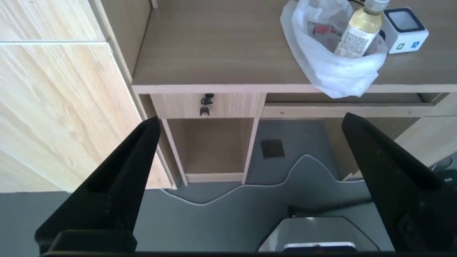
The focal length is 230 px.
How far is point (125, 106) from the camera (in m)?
0.589
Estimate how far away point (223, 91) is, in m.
0.562
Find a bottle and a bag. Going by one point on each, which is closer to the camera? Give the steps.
Bottle: pixel (365, 21), depth ≈ 47.9 cm
Bag: pixel (315, 18), depth ≈ 69.3 cm
Comparison: 47.9 < 69.3
Closer: bottle
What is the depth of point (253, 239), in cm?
101.8
